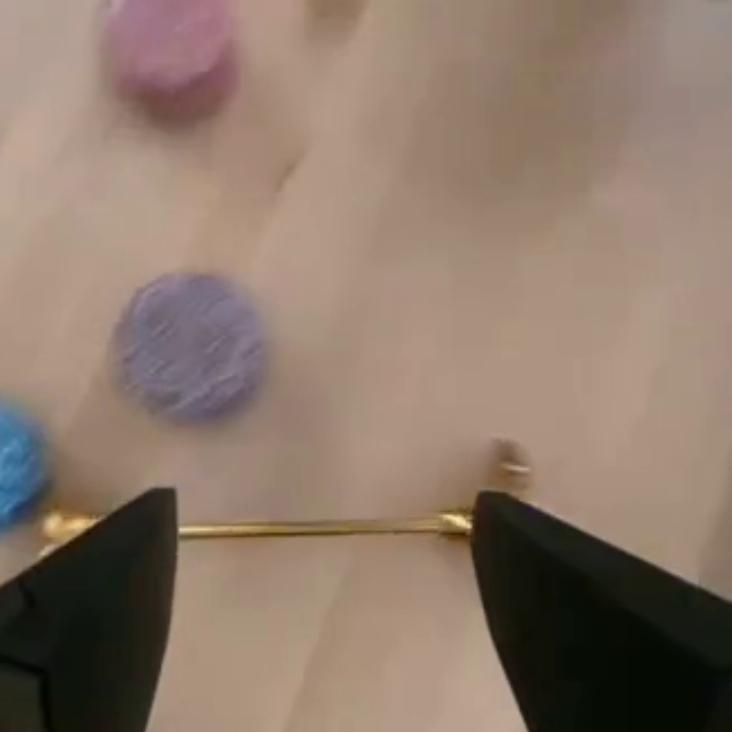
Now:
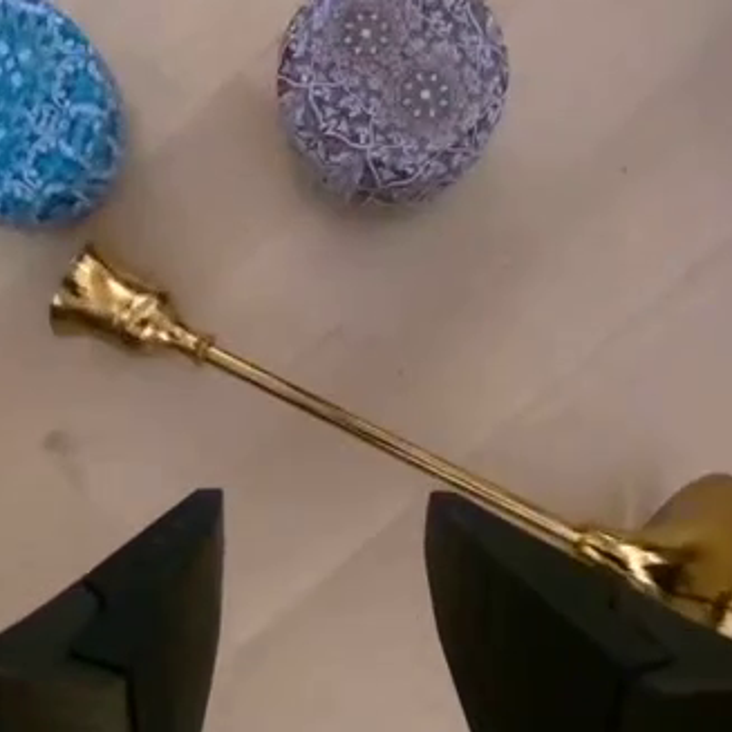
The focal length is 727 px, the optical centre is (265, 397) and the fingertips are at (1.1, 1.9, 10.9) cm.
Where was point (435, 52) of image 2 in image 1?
[206, 320]
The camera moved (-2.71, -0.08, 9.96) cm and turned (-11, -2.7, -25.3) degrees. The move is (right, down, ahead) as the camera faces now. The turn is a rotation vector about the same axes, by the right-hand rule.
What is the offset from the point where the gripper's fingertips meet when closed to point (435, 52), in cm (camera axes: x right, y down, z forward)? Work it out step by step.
In image 1: (206, 320)
Lens distortion: small
Without the rotation = (206, 320) rotated by (11, 2.7, 25.3) degrees = (309, 168)
Shift in x = 309 - 435 = -126 px
Pixels from centre = 309 - 265 = 44 px
Depth = (focal length * move right - pixels from centre * move ahead) / shift = (727 * (-2.71) - 44 * 9.96) / (-126) = (-1970.17 - 438.24) / (-126) = -2408.41 / (-126) = 19.1 cm
Right of the camera = (x - centre x) * depth / focal length = (435 - 265) * 19.1 / 727 = 4.5 cm
Down from the camera = (y - centre y) * depth / focal length = (52 - 397) * 19.1 / 727 = -9.1 cm
Offset = (right, down, depth) - fingertips = (4.5, -9.1, 19.1) - (1.1, 1.9, 10.9) = (3.4, -11.0, 8.2) cm
Between the fingers? no
